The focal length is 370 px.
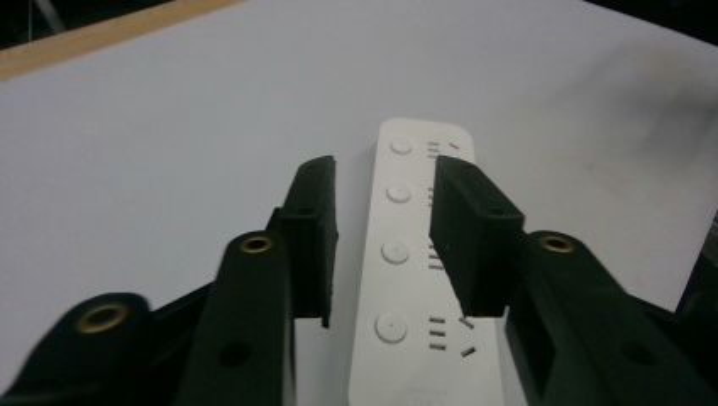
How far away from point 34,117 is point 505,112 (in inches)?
16.14

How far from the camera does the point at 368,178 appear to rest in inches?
10.99

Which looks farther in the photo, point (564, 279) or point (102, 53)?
point (102, 53)

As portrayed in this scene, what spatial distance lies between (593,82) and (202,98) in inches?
15.35

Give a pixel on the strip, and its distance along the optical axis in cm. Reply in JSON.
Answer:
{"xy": [393, 279], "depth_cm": 19.3}

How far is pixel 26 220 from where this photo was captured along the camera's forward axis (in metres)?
0.243

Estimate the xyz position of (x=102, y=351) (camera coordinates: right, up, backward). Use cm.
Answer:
(-3.8, -2.2, -5.3)

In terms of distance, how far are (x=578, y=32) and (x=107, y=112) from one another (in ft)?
1.706

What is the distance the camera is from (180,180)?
27.1 centimetres

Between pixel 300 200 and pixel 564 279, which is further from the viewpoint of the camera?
pixel 300 200

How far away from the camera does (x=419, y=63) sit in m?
0.385

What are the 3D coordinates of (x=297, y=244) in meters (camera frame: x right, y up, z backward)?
(-0.014, -0.009, -0.081)

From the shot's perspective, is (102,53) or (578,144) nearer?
(578,144)

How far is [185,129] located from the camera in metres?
0.305

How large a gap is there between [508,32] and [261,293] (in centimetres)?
47.8

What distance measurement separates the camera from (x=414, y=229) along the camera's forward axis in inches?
8.40

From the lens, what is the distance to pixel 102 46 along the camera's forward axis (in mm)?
388

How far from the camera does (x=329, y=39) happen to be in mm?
409
